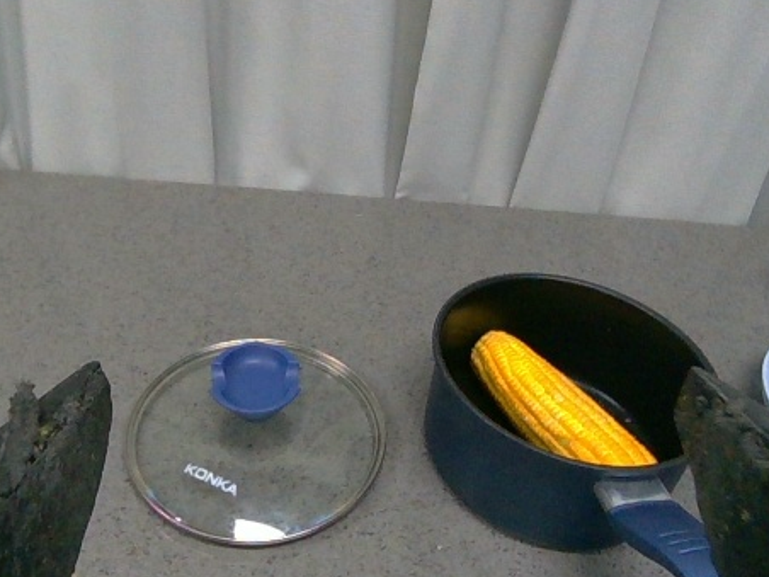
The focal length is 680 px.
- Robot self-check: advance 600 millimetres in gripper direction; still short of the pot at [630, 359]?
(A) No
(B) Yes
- A
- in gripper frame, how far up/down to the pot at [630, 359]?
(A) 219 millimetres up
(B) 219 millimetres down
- B
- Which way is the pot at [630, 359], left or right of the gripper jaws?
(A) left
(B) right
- B
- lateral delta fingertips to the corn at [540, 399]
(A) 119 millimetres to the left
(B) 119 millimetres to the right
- B
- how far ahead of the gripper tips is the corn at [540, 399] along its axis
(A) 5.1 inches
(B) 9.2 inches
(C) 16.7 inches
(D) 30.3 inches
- B
